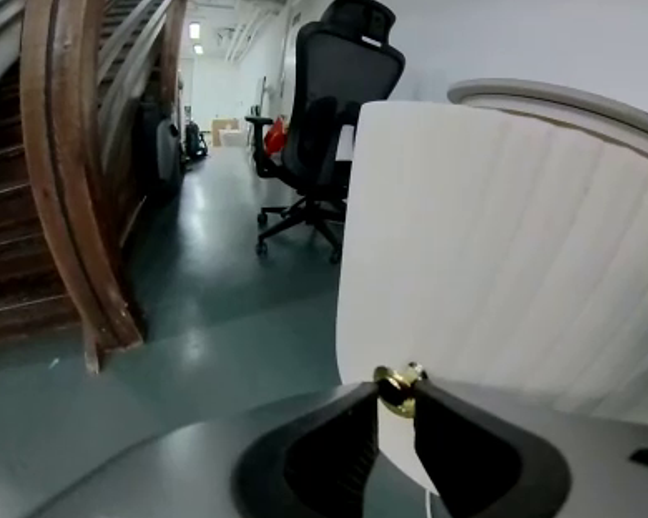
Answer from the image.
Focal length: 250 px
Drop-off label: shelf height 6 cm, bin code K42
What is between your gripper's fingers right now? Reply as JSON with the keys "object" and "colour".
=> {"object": "small shiny metal piece", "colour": "gold"}
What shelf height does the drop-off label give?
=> The label gives a shelf height of 6 cm.
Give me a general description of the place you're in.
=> You are indoors, in a long corridor-like space with a glossy green-grey floor and white walls. A wooden staircase is on the left, a black office chair stands ahead, and a large white panel fills much of the right side. Further back there are boxes and other items under bright ceiling lights.
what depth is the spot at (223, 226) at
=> approx. 149.0cm
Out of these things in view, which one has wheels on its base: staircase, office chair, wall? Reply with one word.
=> Chair
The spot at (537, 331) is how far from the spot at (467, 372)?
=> approx. 3.5cm
